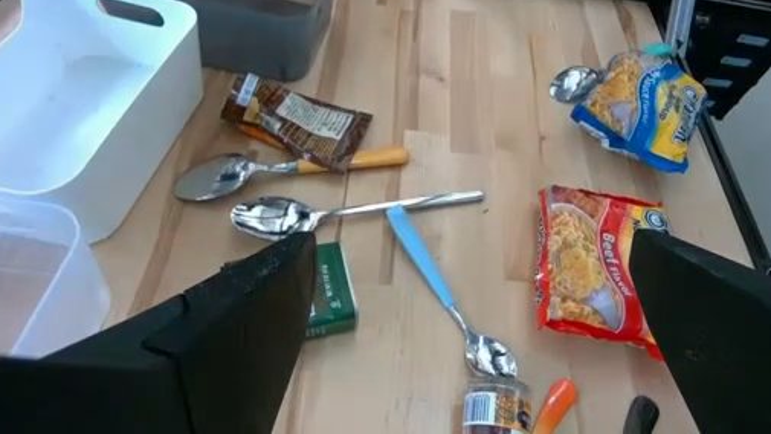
> Suppose a robot must pull the white bin near (66, 112), not push it, so it ends up further off-centre in the image. Which side of the white bin near (66, 112) should the gripper hold, left or right?
Left.
> Is the blue-and-yellow noodle soup packet near (638, 110)'s pixel x-coordinate greater than half the image width?
Yes.
